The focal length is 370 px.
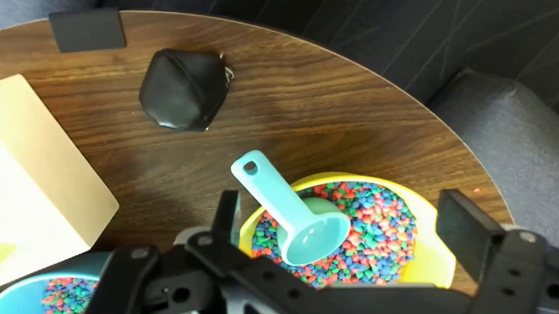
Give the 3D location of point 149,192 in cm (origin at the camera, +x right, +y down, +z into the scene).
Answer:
(-11.7, 3.2, 32.8)

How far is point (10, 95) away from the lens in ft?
0.848

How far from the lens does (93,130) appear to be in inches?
11.83

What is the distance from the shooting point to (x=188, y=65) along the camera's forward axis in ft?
0.768

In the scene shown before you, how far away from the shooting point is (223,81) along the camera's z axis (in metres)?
0.262

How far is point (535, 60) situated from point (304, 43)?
4.790ft

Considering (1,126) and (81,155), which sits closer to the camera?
(1,126)

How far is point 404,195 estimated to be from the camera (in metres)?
0.281

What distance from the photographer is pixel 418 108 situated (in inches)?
11.74

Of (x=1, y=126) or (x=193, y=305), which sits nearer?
(x=193, y=305)

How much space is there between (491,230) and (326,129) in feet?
0.611

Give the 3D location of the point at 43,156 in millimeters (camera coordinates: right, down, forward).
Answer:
(-172, 0, 264)

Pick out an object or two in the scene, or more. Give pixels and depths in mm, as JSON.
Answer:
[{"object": "desk", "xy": [319, 118], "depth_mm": 301}, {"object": "blue bowl", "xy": [10, 305], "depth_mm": 312}, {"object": "yellow bowl", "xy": [429, 260], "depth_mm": 304}]

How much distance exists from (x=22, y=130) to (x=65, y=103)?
4.2 cm

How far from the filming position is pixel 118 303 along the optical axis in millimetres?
86

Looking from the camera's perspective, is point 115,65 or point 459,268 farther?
point 459,268

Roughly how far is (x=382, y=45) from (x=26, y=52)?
4.058ft

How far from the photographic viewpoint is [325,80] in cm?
28.7
